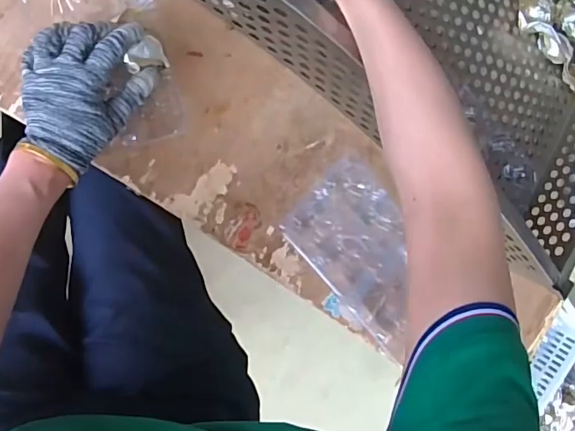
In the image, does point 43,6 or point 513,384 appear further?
point 43,6

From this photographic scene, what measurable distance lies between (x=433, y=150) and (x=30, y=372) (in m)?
0.40

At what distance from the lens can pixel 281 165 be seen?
0.55 metres

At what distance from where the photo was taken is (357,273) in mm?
572

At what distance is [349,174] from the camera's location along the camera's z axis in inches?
22.43

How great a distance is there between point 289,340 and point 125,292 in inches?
29.41

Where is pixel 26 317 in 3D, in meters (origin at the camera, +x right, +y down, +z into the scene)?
(-0.243, 0.093, 0.430)

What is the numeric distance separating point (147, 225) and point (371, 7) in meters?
0.30

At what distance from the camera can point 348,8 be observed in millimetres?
384

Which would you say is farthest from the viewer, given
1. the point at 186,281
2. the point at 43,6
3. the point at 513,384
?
the point at 186,281

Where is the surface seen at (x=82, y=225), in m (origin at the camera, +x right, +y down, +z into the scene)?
(-0.210, 0.008, 0.501)

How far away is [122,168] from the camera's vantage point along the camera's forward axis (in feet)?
1.59

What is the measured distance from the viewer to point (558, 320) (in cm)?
133.7

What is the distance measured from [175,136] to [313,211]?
0.551 ft

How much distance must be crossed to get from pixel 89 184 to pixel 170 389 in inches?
8.92

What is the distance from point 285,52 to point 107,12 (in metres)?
0.17

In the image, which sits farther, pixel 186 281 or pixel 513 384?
pixel 186 281

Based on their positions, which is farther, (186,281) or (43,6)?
(186,281)

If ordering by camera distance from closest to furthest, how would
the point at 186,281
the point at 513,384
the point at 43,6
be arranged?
the point at 513,384, the point at 43,6, the point at 186,281

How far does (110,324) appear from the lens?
18.95 inches

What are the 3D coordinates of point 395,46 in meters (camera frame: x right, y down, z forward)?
(0.081, -0.120, 0.349)

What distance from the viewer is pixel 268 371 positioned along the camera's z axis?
1211 mm

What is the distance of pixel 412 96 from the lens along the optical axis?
0.34 m
